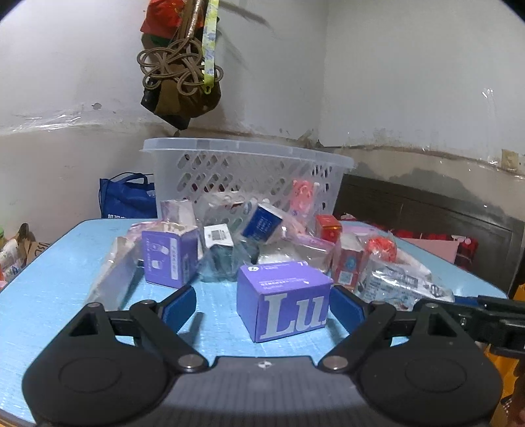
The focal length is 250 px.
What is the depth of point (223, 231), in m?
0.239
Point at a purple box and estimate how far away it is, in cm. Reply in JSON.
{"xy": [170, 254], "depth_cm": 18.9}
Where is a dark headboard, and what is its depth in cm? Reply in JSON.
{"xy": [385, 203], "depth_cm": 103.2}
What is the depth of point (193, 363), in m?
0.058
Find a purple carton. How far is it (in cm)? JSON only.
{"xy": [281, 300], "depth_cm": 13.7}
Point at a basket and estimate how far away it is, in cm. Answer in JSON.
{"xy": [190, 168], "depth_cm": 26.5}
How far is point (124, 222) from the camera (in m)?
0.370
